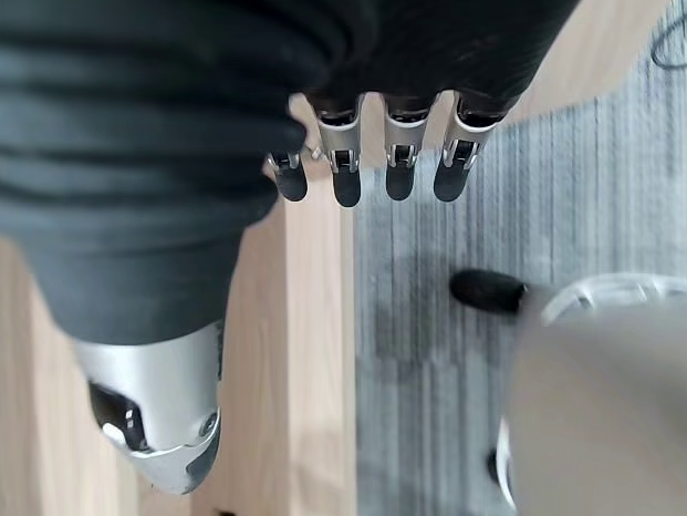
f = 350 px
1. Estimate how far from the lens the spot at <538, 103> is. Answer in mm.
526 millimeters
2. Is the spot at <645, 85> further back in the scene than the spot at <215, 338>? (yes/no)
Yes
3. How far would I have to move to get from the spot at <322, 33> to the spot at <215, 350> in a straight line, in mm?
60 millimeters
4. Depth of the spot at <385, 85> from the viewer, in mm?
93 millimeters
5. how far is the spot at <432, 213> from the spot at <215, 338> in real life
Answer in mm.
619 millimeters
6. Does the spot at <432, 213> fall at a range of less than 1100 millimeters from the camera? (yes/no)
Yes
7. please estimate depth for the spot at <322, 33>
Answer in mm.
62 millimeters
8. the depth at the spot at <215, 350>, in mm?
65 millimeters
